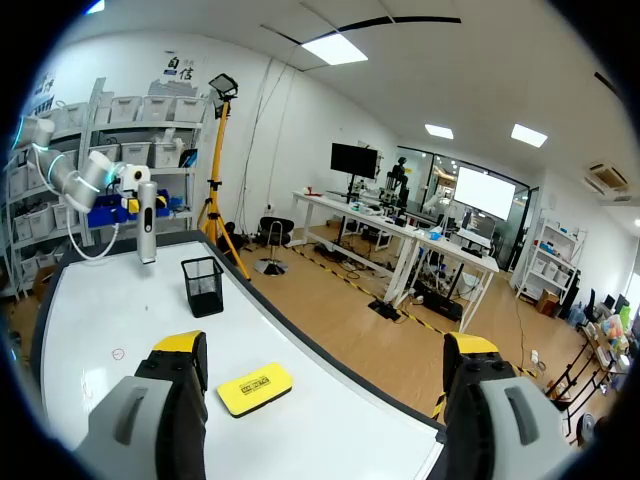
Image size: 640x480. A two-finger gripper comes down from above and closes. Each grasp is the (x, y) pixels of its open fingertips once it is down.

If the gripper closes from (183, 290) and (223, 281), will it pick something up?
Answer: Yes

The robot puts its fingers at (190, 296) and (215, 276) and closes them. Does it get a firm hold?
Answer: No

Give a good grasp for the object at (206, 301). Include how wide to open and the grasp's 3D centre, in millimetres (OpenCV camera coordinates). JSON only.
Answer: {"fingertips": [[185, 302], [223, 297]], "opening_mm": 90, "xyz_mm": [-261, 120, 393]}

